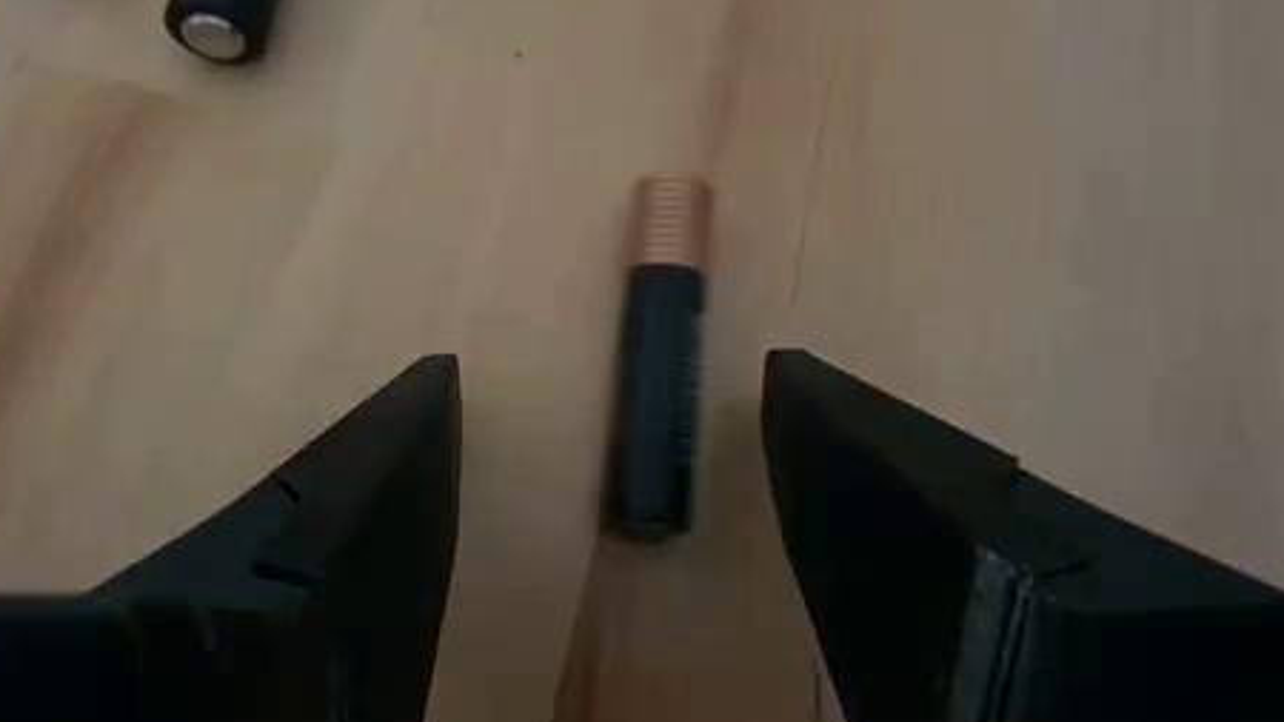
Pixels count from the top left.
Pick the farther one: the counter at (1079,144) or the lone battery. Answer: counter
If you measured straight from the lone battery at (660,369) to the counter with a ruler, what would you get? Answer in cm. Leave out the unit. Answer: 7.3
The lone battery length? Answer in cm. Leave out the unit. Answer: 4.6
